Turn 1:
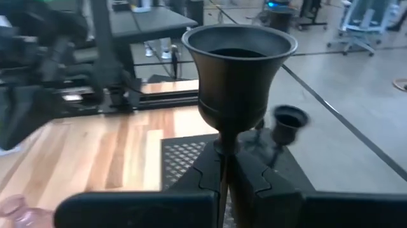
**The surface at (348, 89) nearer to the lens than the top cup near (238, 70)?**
no

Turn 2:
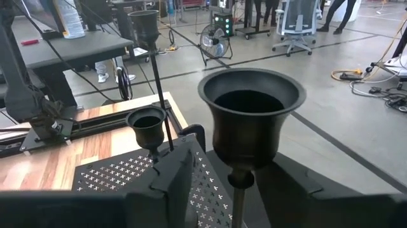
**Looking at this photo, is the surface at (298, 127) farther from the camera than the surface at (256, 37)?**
no

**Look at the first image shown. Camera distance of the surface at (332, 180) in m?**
roughly 1.46 meters

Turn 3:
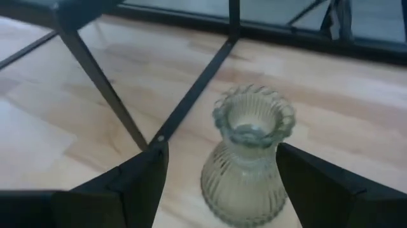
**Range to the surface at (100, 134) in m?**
roughly 0.21 meters

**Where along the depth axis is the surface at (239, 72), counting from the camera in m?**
roughly 0.25 meters

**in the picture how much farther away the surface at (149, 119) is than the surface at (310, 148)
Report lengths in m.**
roughly 0.04 meters

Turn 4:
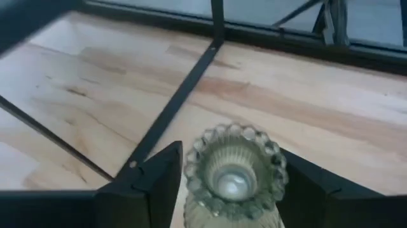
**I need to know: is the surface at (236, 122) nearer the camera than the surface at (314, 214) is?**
no

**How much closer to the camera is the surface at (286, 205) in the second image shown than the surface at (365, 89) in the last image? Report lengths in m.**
0.14 meters

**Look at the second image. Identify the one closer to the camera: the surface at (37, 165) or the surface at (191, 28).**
the surface at (37, 165)

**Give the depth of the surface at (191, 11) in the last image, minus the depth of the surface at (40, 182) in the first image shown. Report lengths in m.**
-0.18 meters

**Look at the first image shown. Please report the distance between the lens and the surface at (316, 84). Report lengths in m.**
roughly 2.53 meters

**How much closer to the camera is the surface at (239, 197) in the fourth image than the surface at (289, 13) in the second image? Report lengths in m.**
3.22 meters

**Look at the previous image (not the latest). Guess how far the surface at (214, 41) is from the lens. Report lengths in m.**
roughly 0.30 meters

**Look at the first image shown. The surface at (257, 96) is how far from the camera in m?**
roughly 0.08 meters

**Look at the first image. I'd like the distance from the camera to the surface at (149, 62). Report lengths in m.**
roughly 3.02 meters

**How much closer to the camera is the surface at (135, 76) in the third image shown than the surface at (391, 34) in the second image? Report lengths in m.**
3.77 meters

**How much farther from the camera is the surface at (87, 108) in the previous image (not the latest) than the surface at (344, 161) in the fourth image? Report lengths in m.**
0.07 meters

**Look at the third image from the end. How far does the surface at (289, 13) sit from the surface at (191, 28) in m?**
roughly 2.65 meters

